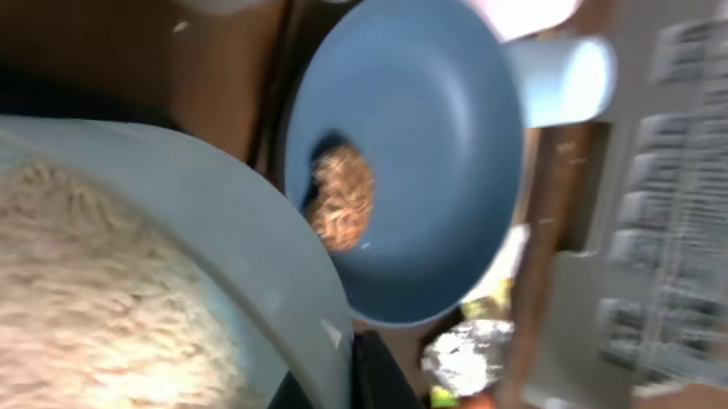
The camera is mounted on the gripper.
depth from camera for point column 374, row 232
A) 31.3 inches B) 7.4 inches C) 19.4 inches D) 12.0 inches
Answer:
D) 12.0 inches
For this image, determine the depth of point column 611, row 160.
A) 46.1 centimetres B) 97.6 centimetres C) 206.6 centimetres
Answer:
A) 46.1 centimetres
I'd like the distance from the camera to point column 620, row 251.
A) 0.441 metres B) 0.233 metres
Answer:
A) 0.441 metres
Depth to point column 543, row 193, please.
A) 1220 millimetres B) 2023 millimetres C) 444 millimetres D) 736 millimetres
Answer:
C) 444 millimetres
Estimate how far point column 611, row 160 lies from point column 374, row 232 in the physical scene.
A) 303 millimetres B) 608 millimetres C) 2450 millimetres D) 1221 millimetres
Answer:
A) 303 millimetres
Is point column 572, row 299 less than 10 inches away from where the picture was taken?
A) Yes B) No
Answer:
B) No
